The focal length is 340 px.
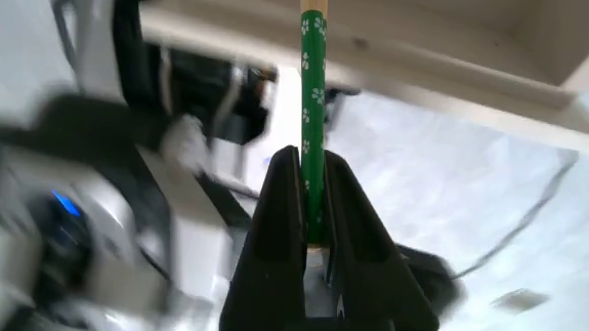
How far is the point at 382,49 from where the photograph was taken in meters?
0.286

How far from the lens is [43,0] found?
2.715 ft

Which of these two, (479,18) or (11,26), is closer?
(479,18)

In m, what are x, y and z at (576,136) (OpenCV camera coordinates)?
(0.232, -0.024, 0.279)

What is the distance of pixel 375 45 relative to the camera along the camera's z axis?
0.934ft

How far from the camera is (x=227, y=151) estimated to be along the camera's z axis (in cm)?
85.3

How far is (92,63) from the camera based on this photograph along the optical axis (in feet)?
2.202

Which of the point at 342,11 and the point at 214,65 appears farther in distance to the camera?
the point at 214,65

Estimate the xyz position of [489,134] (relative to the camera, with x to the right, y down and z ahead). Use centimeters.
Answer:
(50.7, -8.0, 88.1)

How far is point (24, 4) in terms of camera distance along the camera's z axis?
843mm

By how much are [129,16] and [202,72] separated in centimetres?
16.5

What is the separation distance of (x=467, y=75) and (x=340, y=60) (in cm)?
11.4

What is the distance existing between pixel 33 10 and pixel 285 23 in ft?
3.043

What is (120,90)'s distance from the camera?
27.92 inches

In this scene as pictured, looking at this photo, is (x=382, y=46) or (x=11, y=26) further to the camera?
(x=11, y=26)

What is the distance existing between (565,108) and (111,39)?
0.714m

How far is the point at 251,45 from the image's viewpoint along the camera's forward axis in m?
0.266

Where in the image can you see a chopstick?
[311,77]
